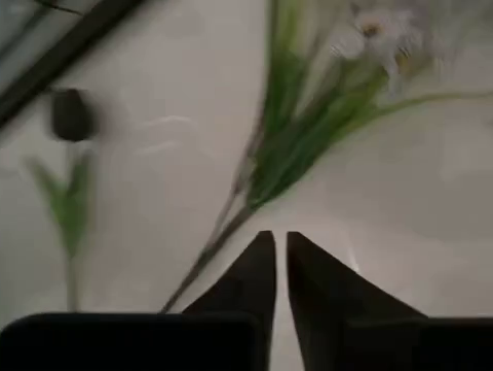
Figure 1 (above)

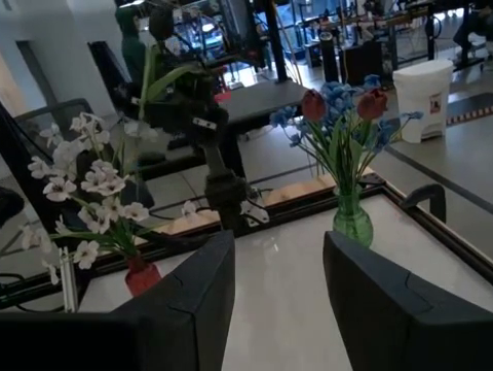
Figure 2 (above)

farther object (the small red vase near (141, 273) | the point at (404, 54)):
point at (404, 54)
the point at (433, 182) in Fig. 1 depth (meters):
0.197
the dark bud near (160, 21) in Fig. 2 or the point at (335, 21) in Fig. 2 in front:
dark bud near (160, 21) in Fig. 2
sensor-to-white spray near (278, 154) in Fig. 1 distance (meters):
0.236
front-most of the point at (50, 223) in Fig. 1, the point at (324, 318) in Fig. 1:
point at (324, 318) in Fig. 1
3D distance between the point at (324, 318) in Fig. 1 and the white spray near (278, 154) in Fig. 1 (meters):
0.180
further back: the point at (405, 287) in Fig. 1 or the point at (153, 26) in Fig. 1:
point at (153, 26) in Fig. 1
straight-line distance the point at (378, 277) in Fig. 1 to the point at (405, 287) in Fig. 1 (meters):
0.017
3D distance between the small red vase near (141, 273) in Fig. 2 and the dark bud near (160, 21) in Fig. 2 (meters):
0.435
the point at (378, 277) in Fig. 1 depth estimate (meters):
0.216
